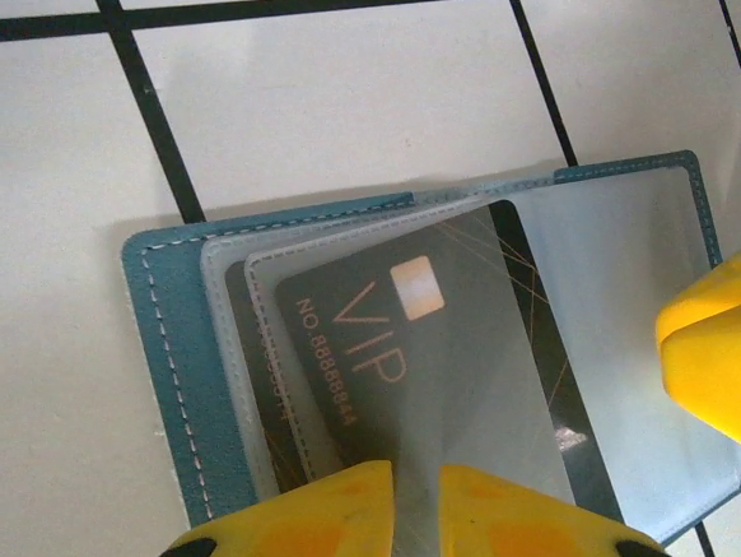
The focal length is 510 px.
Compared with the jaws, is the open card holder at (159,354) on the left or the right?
left

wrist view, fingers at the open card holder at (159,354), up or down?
up

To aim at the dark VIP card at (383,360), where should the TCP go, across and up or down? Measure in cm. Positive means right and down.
(-0.6, -1.9)

